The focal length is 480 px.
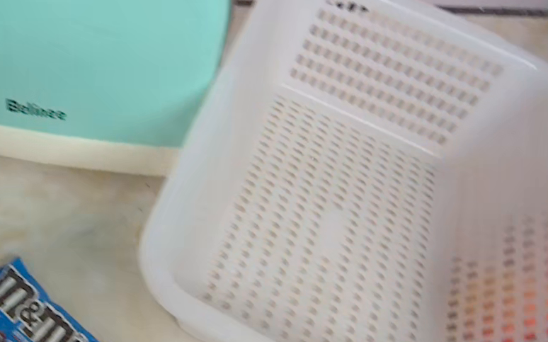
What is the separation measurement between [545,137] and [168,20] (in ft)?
1.039

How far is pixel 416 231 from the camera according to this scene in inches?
18.35

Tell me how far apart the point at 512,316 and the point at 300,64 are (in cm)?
27.2

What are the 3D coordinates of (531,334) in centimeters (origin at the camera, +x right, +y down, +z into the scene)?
(15.7, 10.1, 34.6)

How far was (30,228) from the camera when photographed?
12.88 inches

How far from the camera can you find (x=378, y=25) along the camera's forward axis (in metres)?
0.485

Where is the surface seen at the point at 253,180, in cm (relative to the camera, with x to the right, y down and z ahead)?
(-2.0, 0.9, 42.8)

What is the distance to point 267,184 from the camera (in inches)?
16.98

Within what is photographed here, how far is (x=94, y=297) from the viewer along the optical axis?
317mm

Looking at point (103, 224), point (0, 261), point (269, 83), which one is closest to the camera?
point (0, 261)

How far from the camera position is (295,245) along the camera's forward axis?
0.405 meters

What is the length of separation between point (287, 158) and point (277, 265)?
0.350 feet

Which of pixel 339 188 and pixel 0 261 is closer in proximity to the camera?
pixel 0 261

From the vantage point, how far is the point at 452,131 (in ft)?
1.720

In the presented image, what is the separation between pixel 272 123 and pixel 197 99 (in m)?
0.143

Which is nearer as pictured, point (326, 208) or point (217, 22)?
point (217, 22)

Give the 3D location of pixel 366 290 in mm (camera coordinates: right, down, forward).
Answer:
(70, 92, 407)

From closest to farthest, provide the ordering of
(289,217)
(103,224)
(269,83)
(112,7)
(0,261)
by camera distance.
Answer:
(112,7)
(0,261)
(103,224)
(289,217)
(269,83)

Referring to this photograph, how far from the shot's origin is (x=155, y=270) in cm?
23.7

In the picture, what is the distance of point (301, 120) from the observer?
0.495 m

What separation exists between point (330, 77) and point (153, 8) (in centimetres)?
25.2

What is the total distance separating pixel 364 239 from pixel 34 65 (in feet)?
0.974

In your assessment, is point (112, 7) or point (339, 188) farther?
point (339, 188)
